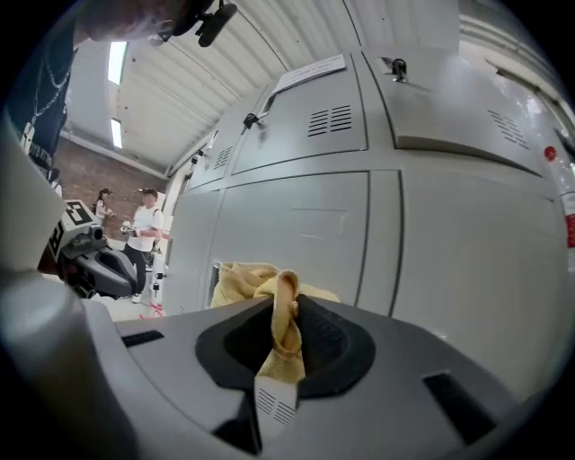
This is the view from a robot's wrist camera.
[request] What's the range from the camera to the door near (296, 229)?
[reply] 6.2 inches
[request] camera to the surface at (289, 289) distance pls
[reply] 3.9 inches
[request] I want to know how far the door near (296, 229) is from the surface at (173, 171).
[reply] 196.4 inches
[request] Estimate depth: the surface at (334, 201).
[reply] 5.6 inches
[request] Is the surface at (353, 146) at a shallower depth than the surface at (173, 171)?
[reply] yep
